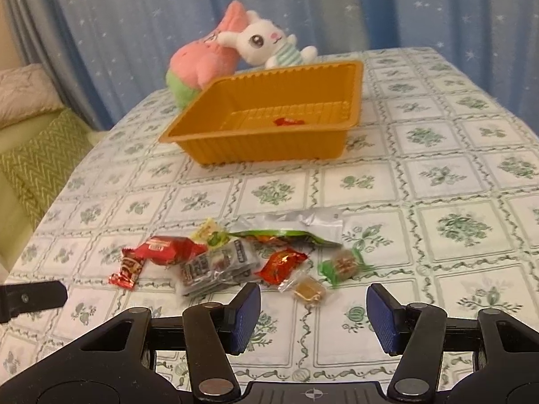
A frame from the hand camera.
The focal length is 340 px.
Camera depth of the orange plastic tray near (x=305, y=91) relative to the red candy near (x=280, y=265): farther.
Vertical direction in the photo, the red candy to the orange plastic tray near (x=305, y=91): up.
